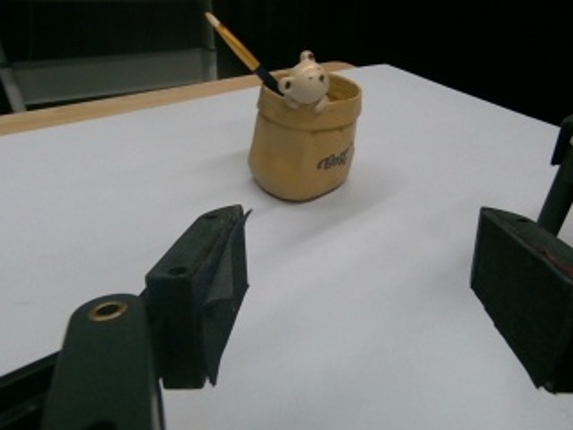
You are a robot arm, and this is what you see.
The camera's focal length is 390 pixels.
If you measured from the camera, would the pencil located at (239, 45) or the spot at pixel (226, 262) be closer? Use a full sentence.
Of the pencil located at (239, 45) and the spot at pixel (226, 262), the lower depth value goes to the spot at pixel (226, 262).
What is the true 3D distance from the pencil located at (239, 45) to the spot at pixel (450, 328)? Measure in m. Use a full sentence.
Between the pencil located at (239, 45) and the spot at pixel (450, 328), the distance is 0.22 m.
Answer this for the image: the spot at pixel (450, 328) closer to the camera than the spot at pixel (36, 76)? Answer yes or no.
Yes.
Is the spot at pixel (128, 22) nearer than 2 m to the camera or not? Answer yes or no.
Yes.
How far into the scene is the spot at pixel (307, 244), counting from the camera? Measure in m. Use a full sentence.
The spot at pixel (307, 244) appears at a camera distance of 0.26 m.
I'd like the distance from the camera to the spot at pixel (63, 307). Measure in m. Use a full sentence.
The distance from the camera to the spot at pixel (63, 307) is 0.21 m.
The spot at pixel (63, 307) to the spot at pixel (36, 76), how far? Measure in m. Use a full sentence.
The spot at pixel (63, 307) and the spot at pixel (36, 76) sit about 1.56 m from each other.
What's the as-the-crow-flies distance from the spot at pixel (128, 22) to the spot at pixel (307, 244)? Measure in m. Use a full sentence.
As the crow flies, the spot at pixel (128, 22) to the spot at pixel (307, 244) is 1.61 m.
